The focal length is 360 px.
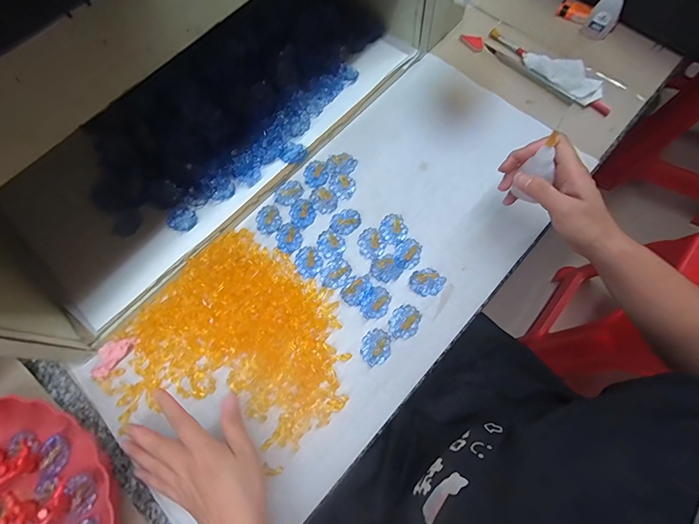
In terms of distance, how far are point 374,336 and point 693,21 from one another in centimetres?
61.0

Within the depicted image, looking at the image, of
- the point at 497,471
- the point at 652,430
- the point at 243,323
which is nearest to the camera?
the point at 652,430

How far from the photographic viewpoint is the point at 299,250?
0.423 metres

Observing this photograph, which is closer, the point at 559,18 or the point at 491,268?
the point at 491,268

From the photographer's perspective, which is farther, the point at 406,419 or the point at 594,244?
the point at 406,419

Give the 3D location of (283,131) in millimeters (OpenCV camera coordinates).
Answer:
(-81, -161, 442)

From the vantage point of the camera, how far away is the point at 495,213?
0.424 meters

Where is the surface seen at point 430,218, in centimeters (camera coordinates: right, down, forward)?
(9.8, -5.3, 43.3)

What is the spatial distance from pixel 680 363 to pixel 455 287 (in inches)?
8.42

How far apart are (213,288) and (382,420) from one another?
23.1 cm

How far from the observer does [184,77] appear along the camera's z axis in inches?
16.48

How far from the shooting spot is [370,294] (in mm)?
399

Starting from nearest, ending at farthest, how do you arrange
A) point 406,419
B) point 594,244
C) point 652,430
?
point 652,430, point 594,244, point 406,419

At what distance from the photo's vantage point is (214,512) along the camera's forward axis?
29.3 cm

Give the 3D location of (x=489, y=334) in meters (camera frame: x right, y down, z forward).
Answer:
(0.202, 0.104, 0.517)

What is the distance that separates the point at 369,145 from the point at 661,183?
1.116m

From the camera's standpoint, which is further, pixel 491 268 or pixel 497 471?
pixel 491 268

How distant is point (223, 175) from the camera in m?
0.428

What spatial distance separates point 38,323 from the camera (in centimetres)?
34.2

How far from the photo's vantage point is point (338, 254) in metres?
0.419

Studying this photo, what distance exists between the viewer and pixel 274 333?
0.382 meters

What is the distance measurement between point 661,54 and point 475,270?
40.0 centimetres

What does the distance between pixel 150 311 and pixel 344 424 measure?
0.807ft
